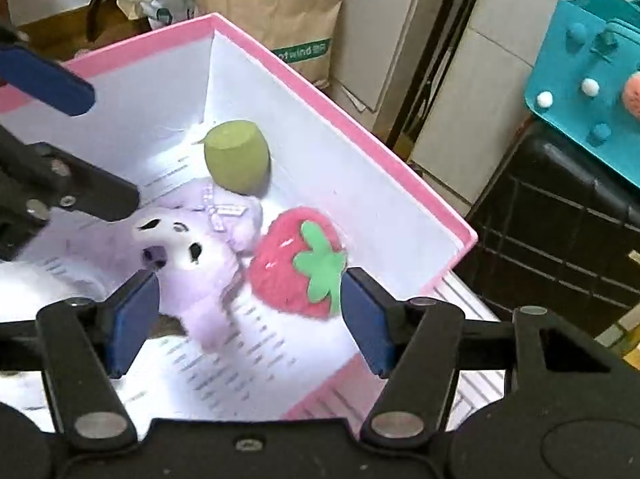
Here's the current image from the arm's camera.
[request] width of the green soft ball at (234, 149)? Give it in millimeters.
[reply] 40 mm
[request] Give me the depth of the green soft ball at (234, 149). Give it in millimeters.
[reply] 300 mm
